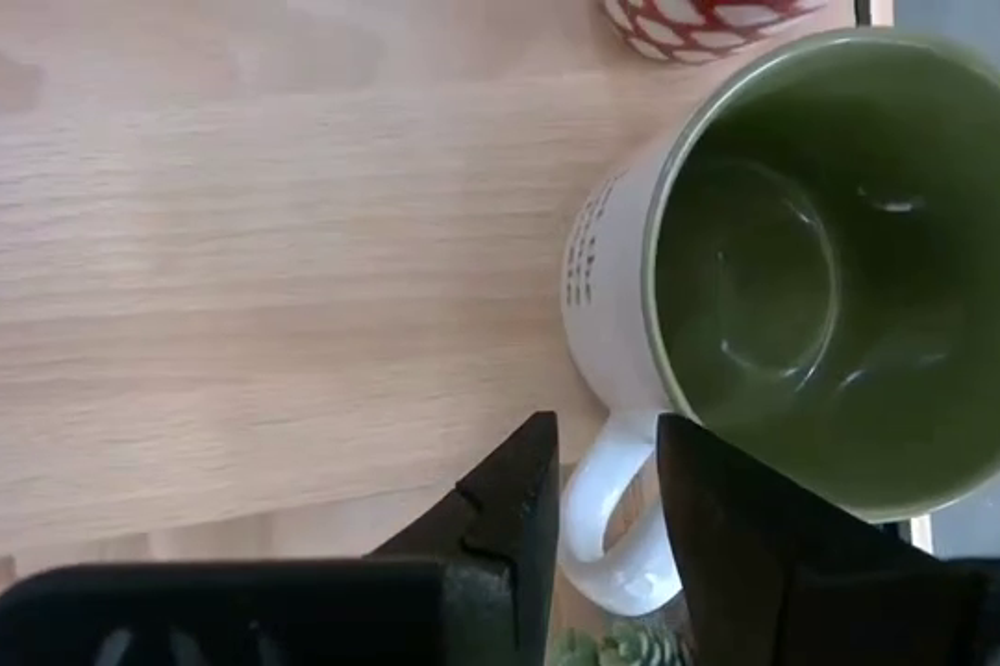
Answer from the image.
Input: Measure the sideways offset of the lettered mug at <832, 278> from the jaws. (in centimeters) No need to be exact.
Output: right: 7 centimeters
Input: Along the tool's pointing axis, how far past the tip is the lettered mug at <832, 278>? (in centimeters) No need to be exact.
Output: 8 centimeters
